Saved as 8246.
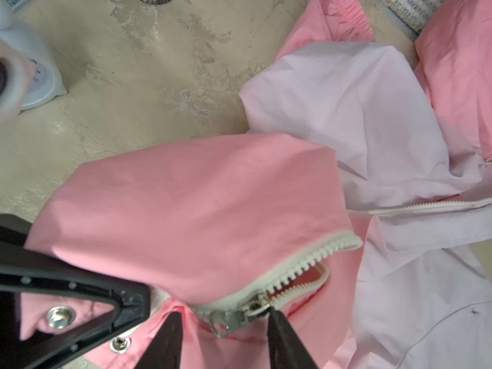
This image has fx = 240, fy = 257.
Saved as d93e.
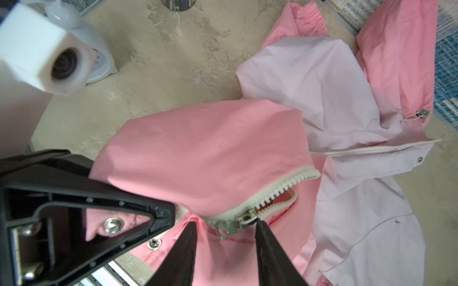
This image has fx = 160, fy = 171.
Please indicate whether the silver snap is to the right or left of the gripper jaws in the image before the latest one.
left
